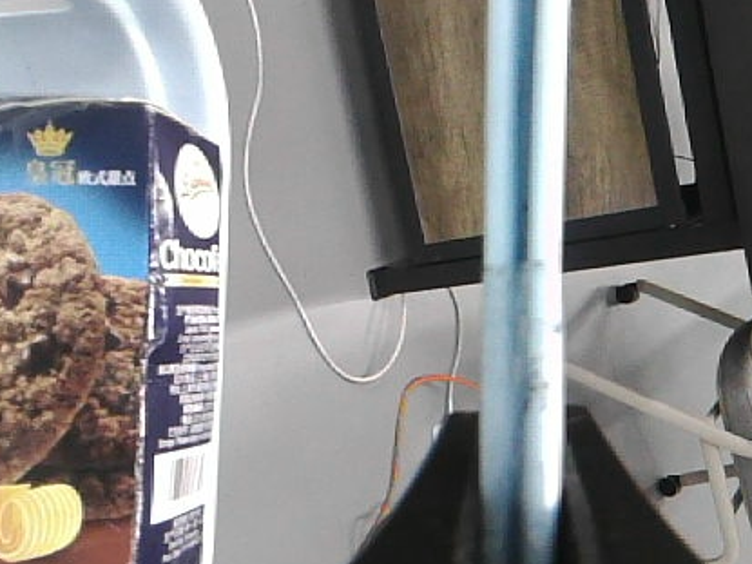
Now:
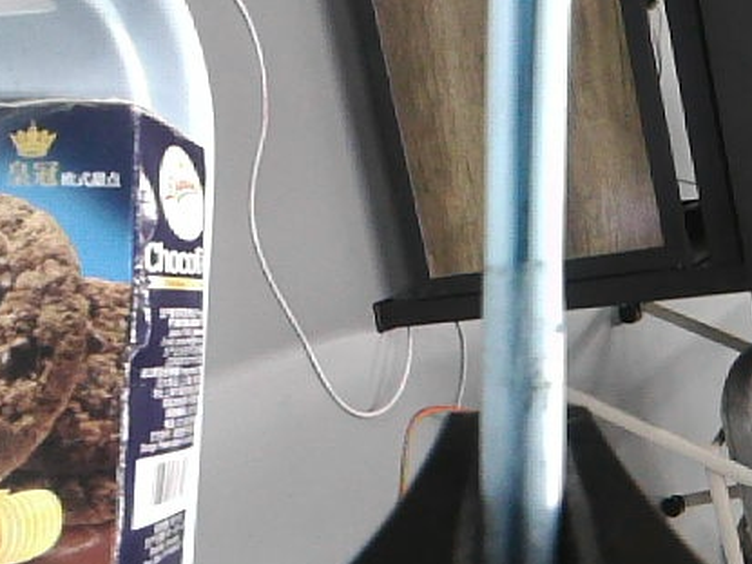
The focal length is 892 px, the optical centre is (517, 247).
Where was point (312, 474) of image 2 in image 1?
[306, 436]
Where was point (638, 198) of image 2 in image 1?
[632, 159]
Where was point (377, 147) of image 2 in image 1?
[373, 115]
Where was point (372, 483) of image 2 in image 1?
[366, 448]
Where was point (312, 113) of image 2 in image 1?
[307, 78]
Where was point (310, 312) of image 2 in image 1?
[305, 276]
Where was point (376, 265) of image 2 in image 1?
[370, 234]
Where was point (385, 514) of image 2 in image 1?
[379, 480]
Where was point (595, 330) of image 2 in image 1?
[592, 308]
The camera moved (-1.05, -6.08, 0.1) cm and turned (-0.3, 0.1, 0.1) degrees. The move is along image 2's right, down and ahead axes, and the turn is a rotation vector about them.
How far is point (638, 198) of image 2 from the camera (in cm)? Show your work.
Same point in image 1: (632, 159)
Lens distortion: small
Corrected for the turn = (632, 159) rotated by (0.3, -0.1, -0.1) degrees = (630, 154)
Parallax in y = 154 - 198 = -44 px
Pixels from centre = 154 - 247 = -93 px
Depth = (focal length · move down - pixels from centre · move ahead) / parallax = (892 · (-6.08) - (-93) · 0.1) / (-44) = (-5423.36 - (-9.3)) / (-44) = -5414.06 / (-44) = 123.0 cm
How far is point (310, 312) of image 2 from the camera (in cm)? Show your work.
Same point in image 1: (305, 276)
Lens distortion: small
Corrected for the turn = (305, 276) rotated by (0.3, -0.1, -0.1) degrees = (303, 272)
Parallax in y = 272 - 312 = -40 px
Pixels from centre = 272 - 247 = 25 px
Depth = (focal length · move down - pixels from centre · move ahead) / parallax = (892 · (-6.08) - 25 · 0.1) / (-40) = (-5423.36 - 2.5) / (-40) = -5425.86 / (-40) = 135.6 cm
